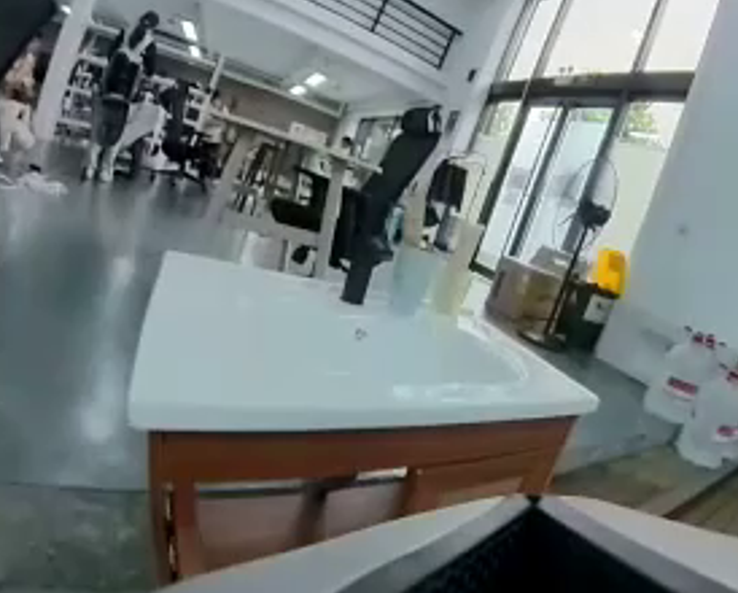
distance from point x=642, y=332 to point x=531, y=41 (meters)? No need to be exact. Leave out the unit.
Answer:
4.3
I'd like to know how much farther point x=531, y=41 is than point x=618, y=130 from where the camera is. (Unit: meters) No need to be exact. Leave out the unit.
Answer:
1.4
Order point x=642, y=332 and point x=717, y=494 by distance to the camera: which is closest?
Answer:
point x=717, y=494
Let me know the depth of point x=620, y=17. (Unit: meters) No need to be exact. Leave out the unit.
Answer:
3.3
